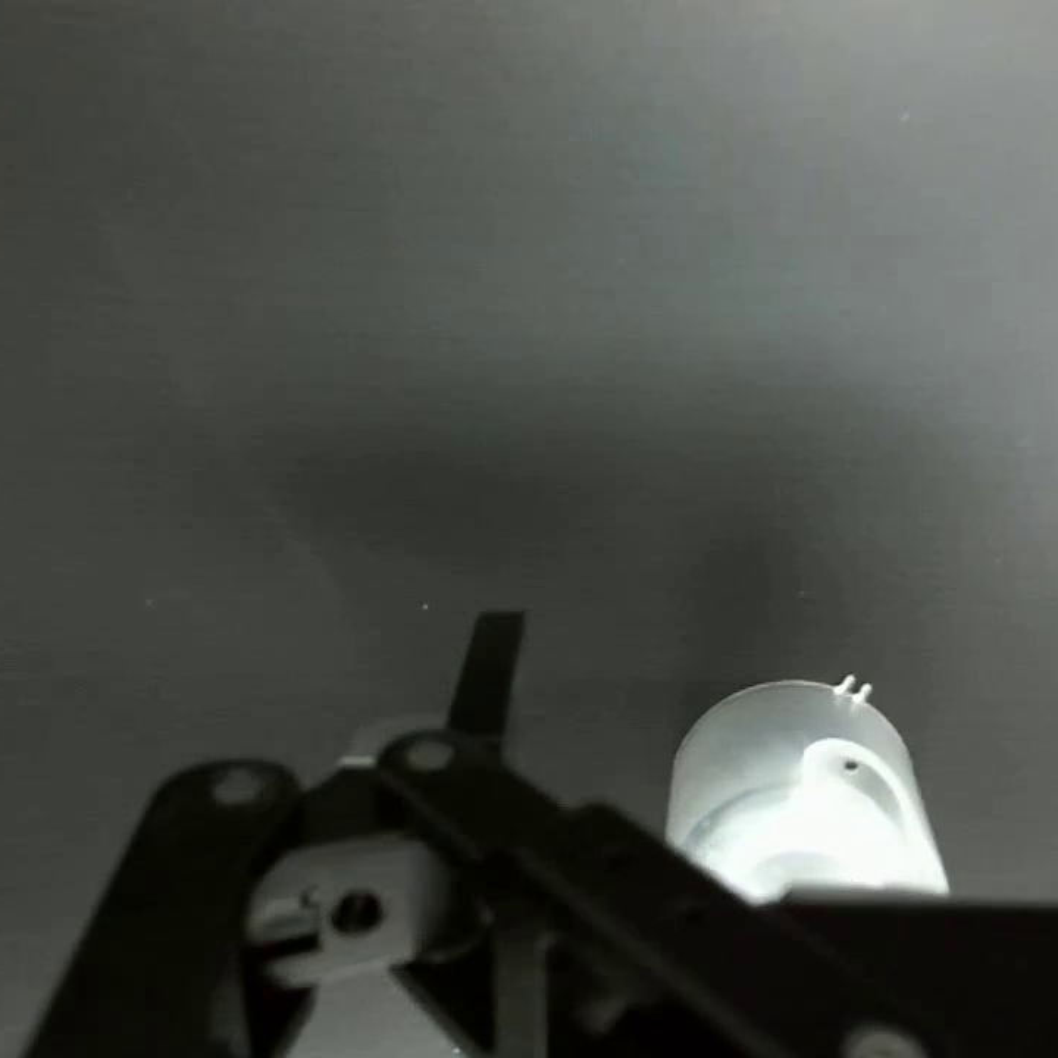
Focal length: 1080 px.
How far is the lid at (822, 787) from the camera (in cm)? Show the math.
Real size ≈ 5.5 cm
Edges: (669, 794), (917, 784)
Apparent size = √((917 - 669)² + (794 - 784)²) = 248 px
Depth = focal length · real size / apparent size = 1080 · 5.5 / 248 = 24.0 cm
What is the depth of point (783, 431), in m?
0.247
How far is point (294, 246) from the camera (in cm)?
24.5
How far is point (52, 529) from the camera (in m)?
0.270
